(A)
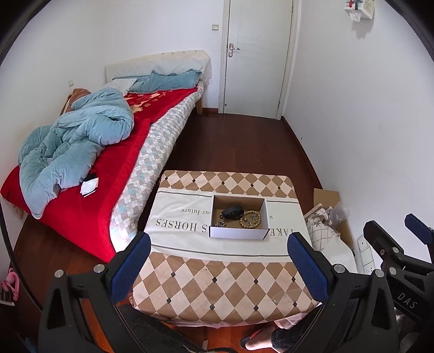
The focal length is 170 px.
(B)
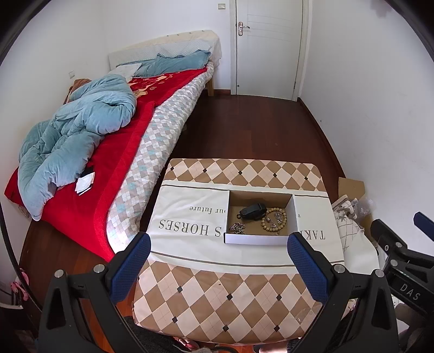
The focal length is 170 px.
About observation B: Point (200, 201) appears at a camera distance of 495 millimeters.
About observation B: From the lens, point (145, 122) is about 716 millimeters away.
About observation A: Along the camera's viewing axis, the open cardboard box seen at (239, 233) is 488 millimeters out.
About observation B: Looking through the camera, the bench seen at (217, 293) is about 332 millimeters away.
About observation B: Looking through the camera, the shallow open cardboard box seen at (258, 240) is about 372 millimeters away.
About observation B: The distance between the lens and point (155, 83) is 1219 millimeters.
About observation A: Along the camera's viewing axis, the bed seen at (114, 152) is 734 millimeters out.
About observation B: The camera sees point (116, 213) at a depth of 445 millimeters.
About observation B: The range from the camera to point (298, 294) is 311 millimeters.
